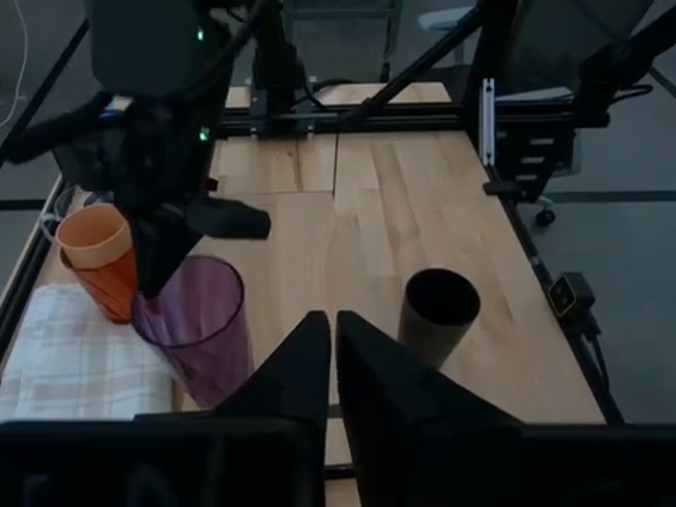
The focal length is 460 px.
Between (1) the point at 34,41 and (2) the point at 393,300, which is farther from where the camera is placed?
(1) the point at 34,41

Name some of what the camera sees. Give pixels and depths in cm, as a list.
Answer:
- orange cup (100,259): 46.7 cm

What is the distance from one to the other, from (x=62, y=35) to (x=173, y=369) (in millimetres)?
3543

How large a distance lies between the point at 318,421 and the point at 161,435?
1.26 inches

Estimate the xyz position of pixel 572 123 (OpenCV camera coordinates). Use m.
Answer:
(0.463, -0.259, 0.948)

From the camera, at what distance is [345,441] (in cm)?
46.9

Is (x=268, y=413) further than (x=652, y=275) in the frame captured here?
No

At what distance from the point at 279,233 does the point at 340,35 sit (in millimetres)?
2761

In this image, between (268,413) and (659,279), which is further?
(659,279)

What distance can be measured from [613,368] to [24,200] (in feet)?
7.91

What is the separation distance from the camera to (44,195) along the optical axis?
6.401 ft

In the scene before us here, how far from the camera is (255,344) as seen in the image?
21.03 inches

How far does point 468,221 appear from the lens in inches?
29.65

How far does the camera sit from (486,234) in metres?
0.74

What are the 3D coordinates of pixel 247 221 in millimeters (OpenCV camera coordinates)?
(-62, -21, 305)

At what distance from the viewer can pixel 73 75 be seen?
265.8 cm

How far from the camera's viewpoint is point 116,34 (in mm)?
240

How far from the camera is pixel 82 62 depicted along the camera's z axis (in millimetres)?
2751
